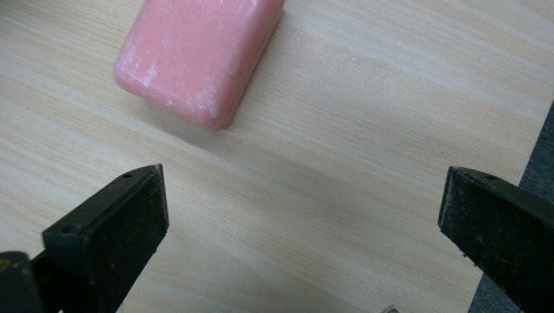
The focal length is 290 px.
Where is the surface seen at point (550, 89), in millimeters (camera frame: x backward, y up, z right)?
(-139, 33, 135)

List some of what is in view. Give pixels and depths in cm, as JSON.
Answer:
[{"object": "soap", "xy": [199, 55], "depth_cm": 11.9}]

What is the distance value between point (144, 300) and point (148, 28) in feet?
0.439

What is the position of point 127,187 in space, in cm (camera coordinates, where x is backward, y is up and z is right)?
(-7.5, -0.8, -3.9)

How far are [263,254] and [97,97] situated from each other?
0.399 feet

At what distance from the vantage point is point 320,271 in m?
0.143

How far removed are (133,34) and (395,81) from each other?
0.124 m

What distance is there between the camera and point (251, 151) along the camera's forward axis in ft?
0.479

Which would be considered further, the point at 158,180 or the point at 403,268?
the point at 403,268

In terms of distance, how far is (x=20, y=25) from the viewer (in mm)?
155

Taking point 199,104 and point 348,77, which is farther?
point 348,77

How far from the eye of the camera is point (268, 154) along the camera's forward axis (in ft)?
0.478

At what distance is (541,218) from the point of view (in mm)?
61

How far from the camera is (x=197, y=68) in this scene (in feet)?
0.389

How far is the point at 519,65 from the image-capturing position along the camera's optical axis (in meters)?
0.140

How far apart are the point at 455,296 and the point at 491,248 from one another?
0.283ft

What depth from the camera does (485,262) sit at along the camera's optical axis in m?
0.076

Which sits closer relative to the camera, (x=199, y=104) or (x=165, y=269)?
(x=199, y=104)
